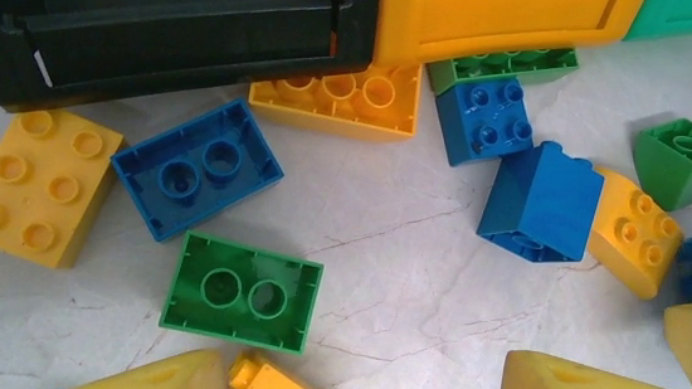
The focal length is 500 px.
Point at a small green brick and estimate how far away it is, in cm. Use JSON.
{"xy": [685, 164], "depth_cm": 22.4}
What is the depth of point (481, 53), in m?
0.200
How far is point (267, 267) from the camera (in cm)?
17.8
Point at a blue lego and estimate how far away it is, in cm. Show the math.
Position in the image: (189, 171)
Endpoints: (176, 128), (219, 209)
Span in pixels = √((219 − 176)² + (209 − 128)²) = 92 px
Actual span ≈ 3.1 cm
Depth = focal length × actual span / span in pixels = 500 × 3.1 / 92 = 16.8 cm
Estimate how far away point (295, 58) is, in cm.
17.0
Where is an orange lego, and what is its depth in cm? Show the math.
Position in the image: (35, 199)
Endpoints: (13, 254), (71, 115)
Span in pixels = √((71 − 13)² + (254 − 115)²) = 151 px
Actual span ≈ 4.7 cm
Depth = focal length × actual span / span in pixels = 500 × 4.7 / 151 = 15.6 cm
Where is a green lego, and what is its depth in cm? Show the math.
Position in the image: (239, 293)
Endpoints: (174, 278), (311, 312)
Span in pixels = √((311 − 174)² + (312 − 278)²) = 141 px
Actual span ≈ 4.8 cm
Depth = focal length × actual span / span in pixels = 500 × 4.8 / 141 = 17.0 cm
